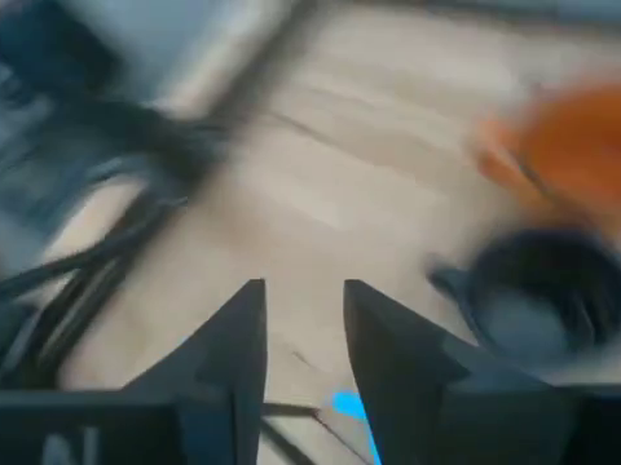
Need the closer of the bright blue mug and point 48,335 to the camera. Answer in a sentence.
This photo doesn't show any bright blue mug.
